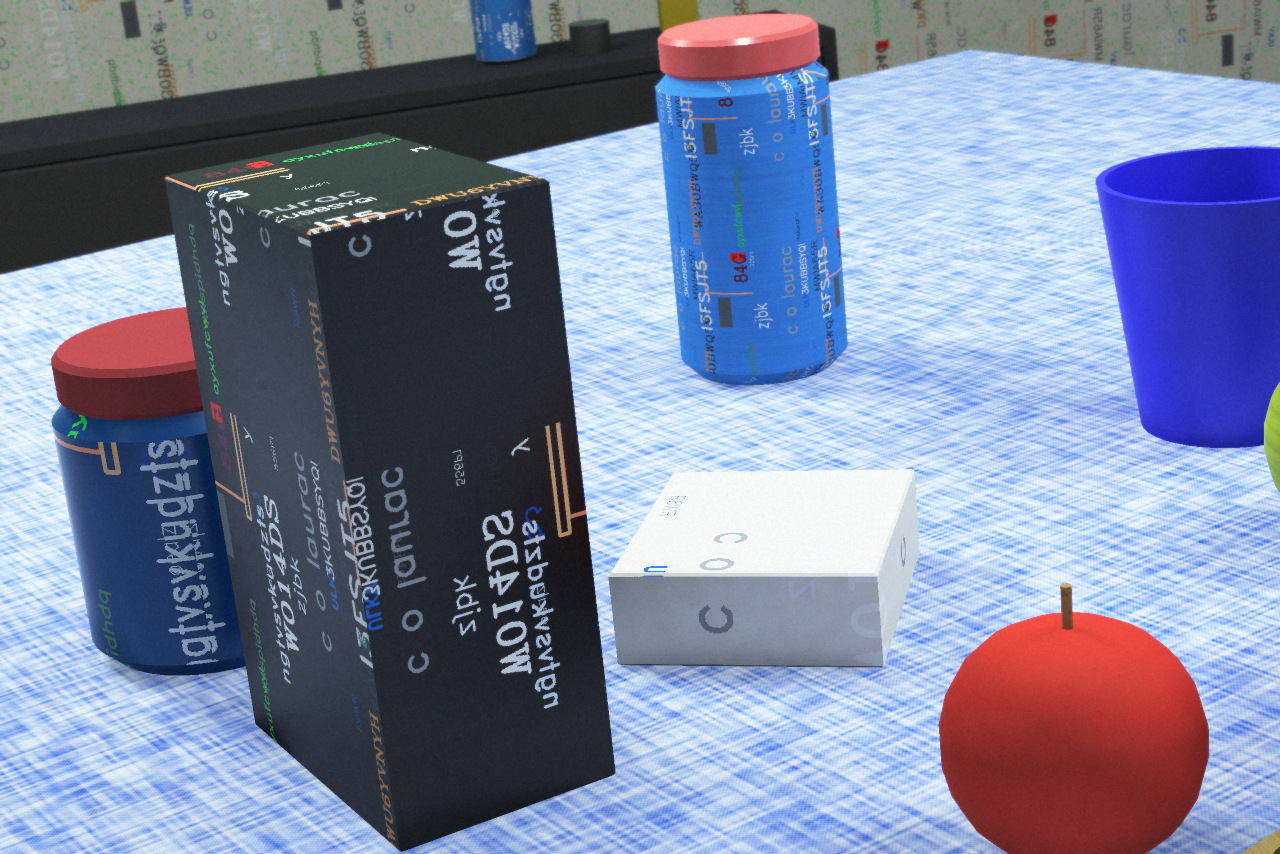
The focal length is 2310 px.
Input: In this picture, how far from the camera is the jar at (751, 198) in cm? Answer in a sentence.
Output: The jar at (751, 198) is at a depth of 85.3 cm.
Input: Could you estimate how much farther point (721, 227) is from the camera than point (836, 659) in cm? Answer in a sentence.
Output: The distance from the camera to point (721, 227) exceeds that to point (836, 659) by 22.8 cm.
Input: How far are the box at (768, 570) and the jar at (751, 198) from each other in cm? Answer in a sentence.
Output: The vector from the box at (768, 570) to the jar at (751, 198) has a length of 25.5 cm.
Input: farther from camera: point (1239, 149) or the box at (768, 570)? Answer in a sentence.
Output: Checking point (1239, 149) against the box at (768, 570), the farther from the camera turns out to be point (1239, 149).
